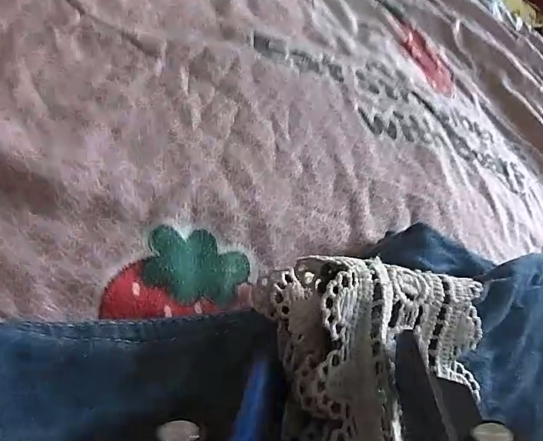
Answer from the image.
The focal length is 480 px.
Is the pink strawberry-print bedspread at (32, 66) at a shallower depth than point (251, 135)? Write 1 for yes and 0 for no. 1
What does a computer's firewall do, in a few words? Filters network traffic to block unwanted connections
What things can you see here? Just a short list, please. Printed pink fabric, blue denim-like cloth, off-white lace, dark gripper tips
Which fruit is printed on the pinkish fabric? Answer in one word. Strawberry
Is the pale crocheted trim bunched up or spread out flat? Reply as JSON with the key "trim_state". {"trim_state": "bunched up"}
